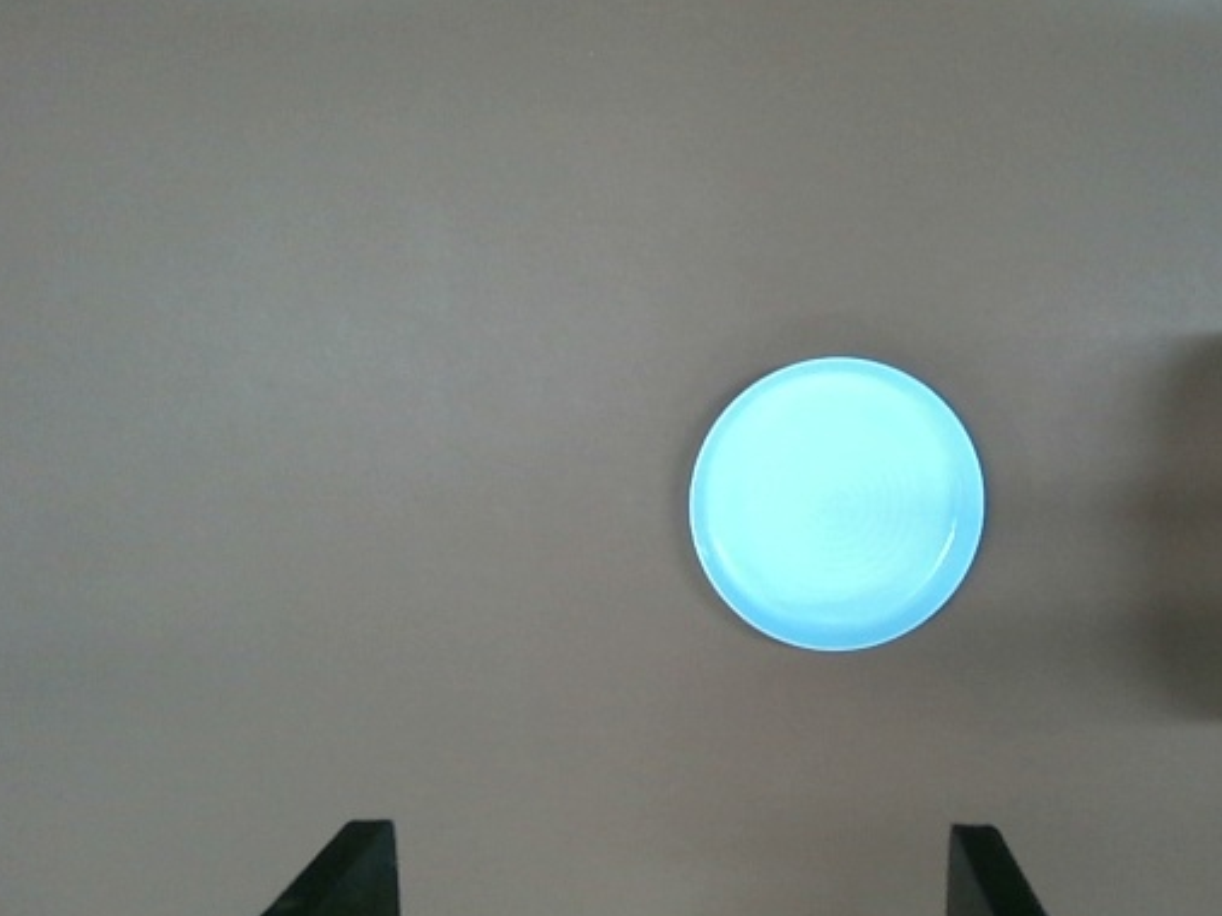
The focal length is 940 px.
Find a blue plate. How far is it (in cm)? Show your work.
Position in the image: (837, 483)
Opposite edges: (690, 503), (984, 503)
Span in the image = 984 − 690 = 294 px
Real span ≈ 18.6 cm
Depth = focal length × real span ÷ span in the image = 940 × 18.6 ÷ 294 = 59.5 cm
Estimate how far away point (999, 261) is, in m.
0.594
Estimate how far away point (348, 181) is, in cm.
58.6
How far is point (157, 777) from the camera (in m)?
0.628
